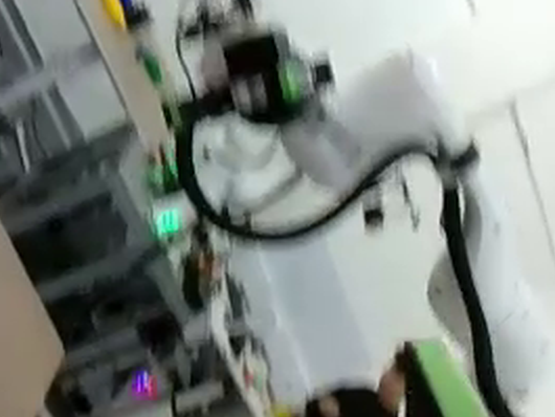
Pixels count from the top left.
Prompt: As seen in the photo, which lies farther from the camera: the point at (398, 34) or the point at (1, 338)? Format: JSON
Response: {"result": "point at (398, 34)"}

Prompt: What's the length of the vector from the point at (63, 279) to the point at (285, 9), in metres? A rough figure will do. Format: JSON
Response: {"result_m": 2.1}

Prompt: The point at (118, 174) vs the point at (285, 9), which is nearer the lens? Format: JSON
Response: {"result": "point at (118, 174)"}

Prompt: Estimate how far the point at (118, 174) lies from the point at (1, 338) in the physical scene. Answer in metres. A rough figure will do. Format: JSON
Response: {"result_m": 1.7}

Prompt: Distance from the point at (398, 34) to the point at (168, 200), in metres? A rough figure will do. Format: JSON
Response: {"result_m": 2.0}

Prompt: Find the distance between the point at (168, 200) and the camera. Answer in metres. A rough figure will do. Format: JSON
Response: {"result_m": 2.8}

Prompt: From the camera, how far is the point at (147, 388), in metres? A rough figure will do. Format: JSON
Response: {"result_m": 2.9}

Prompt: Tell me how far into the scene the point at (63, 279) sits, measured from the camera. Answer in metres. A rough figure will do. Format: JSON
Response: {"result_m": 2.7}

